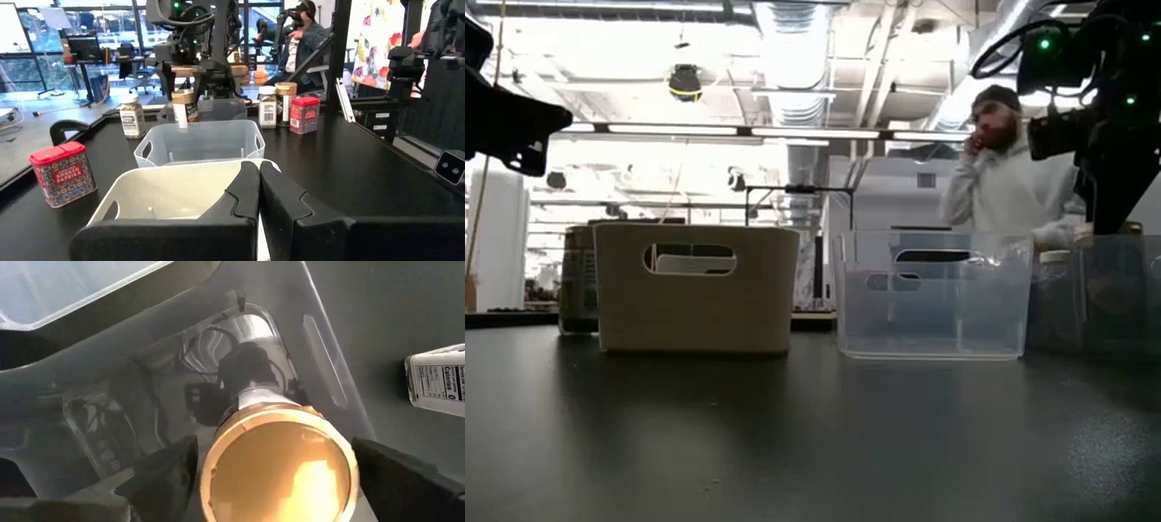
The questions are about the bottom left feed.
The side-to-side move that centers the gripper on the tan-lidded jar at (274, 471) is 0.3 cm left.
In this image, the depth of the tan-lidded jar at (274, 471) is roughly 8.3 cm.
